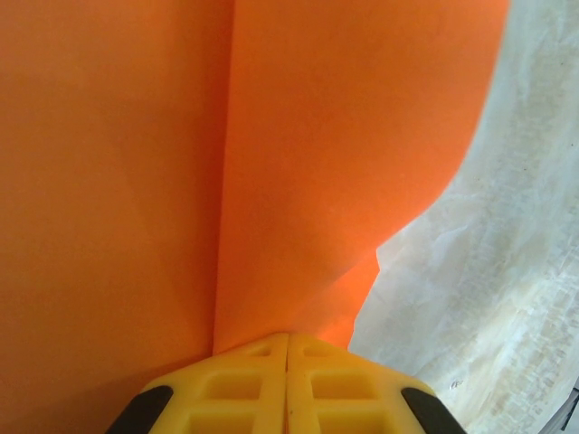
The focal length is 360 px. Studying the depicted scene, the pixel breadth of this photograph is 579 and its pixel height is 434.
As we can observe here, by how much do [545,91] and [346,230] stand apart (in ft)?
0.36

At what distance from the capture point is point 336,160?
0.08 meters

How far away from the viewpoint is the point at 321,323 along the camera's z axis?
9.6 centimetres

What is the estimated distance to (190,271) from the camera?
6.8 cm

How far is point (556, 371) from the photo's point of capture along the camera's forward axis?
0.37 m

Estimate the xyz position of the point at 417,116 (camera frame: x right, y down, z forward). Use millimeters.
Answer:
(35, -27, 92)

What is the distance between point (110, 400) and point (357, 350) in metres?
0.07

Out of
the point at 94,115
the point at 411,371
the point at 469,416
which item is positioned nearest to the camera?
the point at 94,115

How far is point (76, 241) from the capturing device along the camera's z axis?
0.174 ft

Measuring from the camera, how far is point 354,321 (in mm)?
108

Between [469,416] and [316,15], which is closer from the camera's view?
[316,15]

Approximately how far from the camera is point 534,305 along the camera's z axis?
0.754 ft

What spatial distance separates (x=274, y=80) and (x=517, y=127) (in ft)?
0.36

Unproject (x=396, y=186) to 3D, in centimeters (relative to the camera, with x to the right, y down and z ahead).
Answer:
(3.1, -0.9, 9.7)

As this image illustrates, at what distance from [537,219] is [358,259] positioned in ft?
0.45

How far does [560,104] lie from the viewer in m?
0.15

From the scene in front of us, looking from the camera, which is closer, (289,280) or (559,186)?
(289,280)
